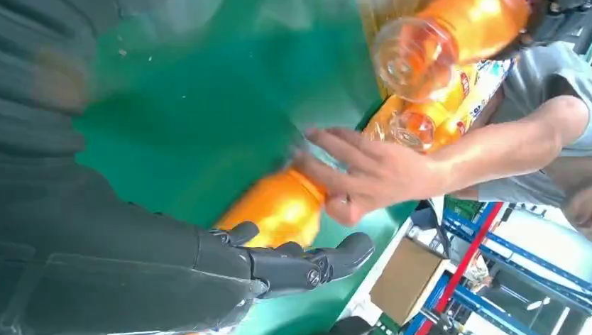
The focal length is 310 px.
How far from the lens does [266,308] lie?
0.483 metres

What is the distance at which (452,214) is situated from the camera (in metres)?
2.858

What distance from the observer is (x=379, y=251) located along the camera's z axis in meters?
0.809

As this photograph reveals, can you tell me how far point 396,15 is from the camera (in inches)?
14.71

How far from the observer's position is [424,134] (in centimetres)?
45.5

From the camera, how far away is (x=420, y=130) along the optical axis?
17.85 inches

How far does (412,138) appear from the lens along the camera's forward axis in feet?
1.537

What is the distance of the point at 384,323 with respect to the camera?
8.744 ft

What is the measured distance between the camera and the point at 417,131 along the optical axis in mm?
456
